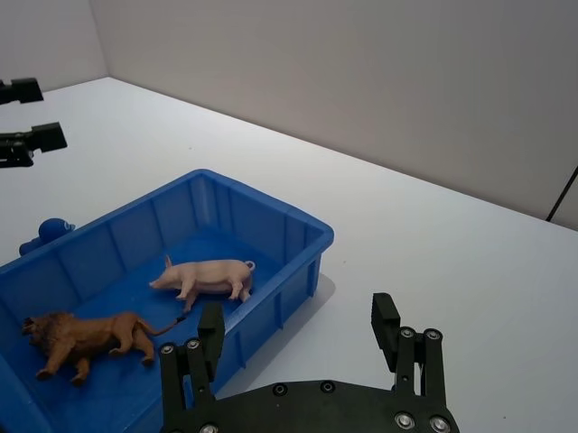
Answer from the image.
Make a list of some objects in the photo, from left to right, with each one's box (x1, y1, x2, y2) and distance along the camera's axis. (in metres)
blue plastic bin: [0, 170, 333, 433]; 0.331 m
blue toy: [19, 218, 76, 256]; 0.352 m
brown lion figurine: [22, 312, 185, 386]; 0.259 m
pink pig figurine: [149, 255, 256, 312]; 0.317 m

